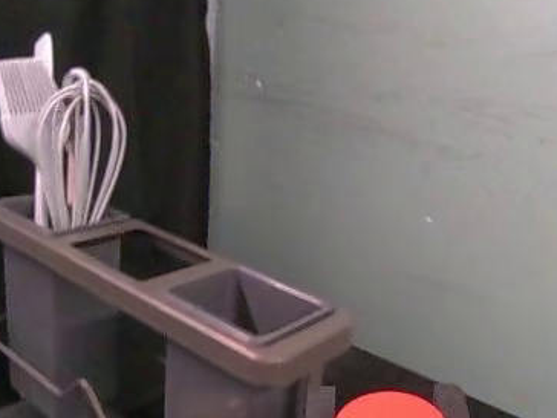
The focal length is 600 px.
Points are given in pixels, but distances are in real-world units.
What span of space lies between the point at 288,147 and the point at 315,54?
0.153m

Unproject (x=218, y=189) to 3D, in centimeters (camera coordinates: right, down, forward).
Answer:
(-10.3, -3.6, 106.8)

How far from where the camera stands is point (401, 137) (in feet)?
2.707

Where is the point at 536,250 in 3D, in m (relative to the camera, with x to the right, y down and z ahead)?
(0.327, 0.053, 0.735)

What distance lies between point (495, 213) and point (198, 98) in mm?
507

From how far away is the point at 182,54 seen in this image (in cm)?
97.7

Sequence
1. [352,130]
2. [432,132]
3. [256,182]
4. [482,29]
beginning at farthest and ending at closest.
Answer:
[256,182], [352,130], [432,132], [482,29]

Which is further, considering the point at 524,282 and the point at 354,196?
the point at 354,196

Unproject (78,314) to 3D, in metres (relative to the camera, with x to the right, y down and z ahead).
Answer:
(-0.114, 0.061, 0.363)

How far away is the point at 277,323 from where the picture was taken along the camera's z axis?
0.296 metres

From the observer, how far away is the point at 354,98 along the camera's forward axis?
86.0cm

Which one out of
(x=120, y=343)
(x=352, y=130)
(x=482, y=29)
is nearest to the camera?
(x=120, y=343)

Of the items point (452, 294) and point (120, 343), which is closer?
point (120, 343)

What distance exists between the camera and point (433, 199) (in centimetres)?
81.2

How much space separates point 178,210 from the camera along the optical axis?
1.048m

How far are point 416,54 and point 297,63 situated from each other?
0.657 feet

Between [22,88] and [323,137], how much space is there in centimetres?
59.8

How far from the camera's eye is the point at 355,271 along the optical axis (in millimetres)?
918

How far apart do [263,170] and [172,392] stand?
721 mm

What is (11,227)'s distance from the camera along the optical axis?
1.143ft

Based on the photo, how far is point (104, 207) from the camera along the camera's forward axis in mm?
357

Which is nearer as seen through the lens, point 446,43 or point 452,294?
point 446,43

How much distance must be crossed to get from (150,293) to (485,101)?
58.8cm
